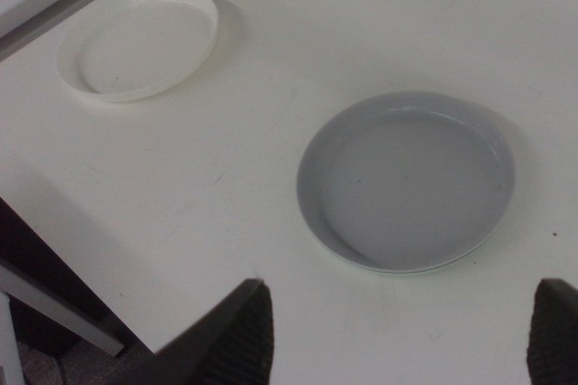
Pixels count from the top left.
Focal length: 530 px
the grey bowl near (406, 173) distance (gripper tips) ... 13.4 in
